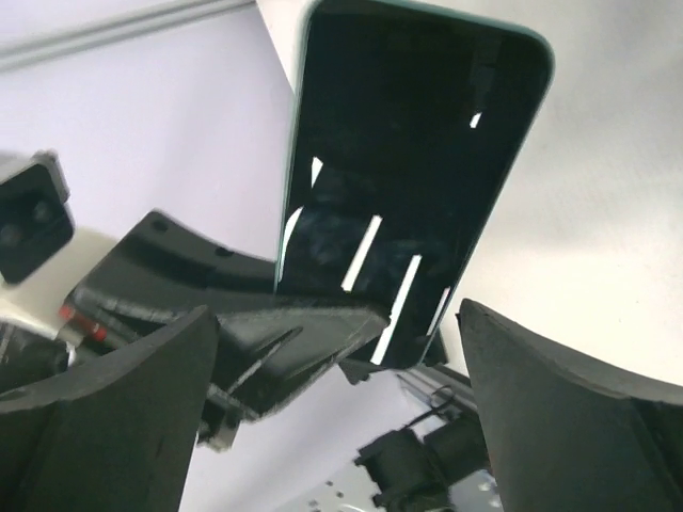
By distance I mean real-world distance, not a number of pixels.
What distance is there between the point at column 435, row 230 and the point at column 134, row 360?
About 102 mm.
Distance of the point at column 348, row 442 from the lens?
802 mm.
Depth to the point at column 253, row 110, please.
780 mm.
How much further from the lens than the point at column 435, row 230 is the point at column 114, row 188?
It's 578 mm deeper.
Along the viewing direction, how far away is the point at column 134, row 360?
94 mm from the camera.
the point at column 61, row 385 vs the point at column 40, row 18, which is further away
Probably the point at column 40, row 18.
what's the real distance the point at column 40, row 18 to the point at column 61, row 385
Close to 800 mm.
